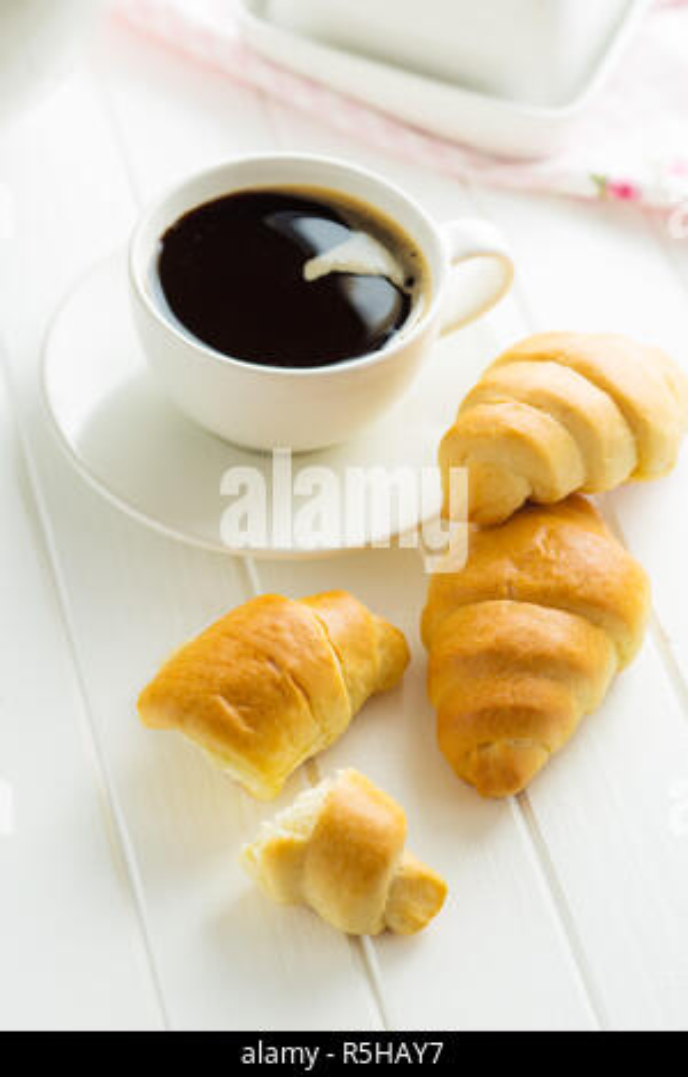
Question: I want to know how far the coffee cup handle @ (475, 276) is from the camera.
Options: 36.3 centimetres | 69.3 centimetres
Answer: 69.3 centimetres

Question: Which is the closer of the two, the white saucer @ (196, 459) or point (631, 79)?
Options: point (631, 79) | the white saucer @ (196, 459)
Answer: the white saucer @ (196, 459)

Question: Does the camera see point (588, 76) from a shorter distance than the white coffee cup @ (317, 388)?
Options: No | Yes
Answer: No

Question: the depth at the small croissant @ (528, 640)?
Options: 114.7 centimetres | 220.2 centimetres | 59.8 centimetres
Answer: 59.8 centimetres

